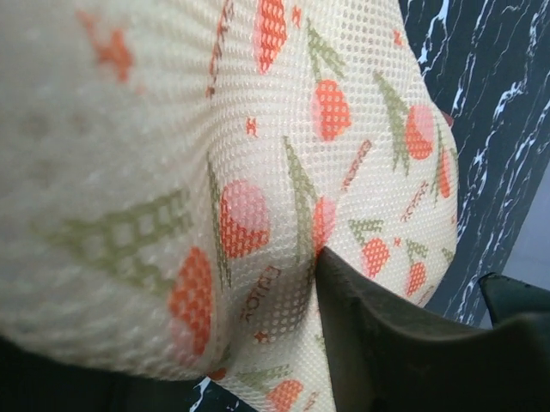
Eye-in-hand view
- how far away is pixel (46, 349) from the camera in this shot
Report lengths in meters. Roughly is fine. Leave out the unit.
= 0.04
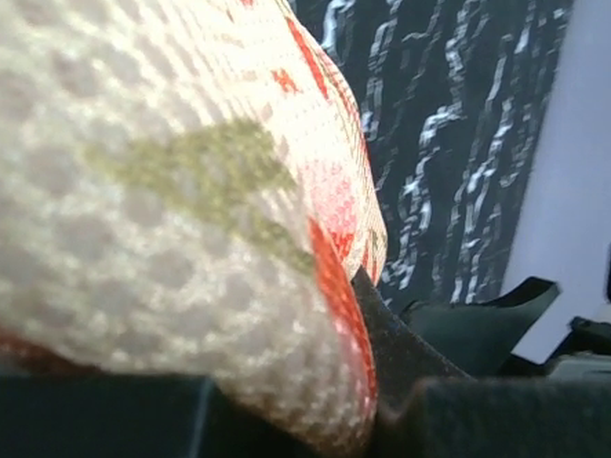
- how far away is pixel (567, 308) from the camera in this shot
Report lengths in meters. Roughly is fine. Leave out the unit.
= 0.69
